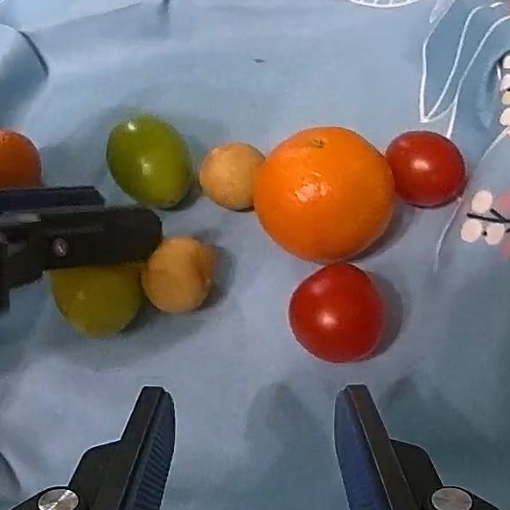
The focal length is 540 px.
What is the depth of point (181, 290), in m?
0.176
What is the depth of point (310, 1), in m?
0.259
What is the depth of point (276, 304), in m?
0.181
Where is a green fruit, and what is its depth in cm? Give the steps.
Position in the image: (147, 157)
Opposite edges: (115, 180), (185, 145)
Size in the image = sqrt((185 - 115)**2 + (180 - 145)**2) = 78 px
Real size ~ 3.2 cm
Depth = focal length * real size / size in the image = 540 * 3.2 / 78 = 22.2 cm
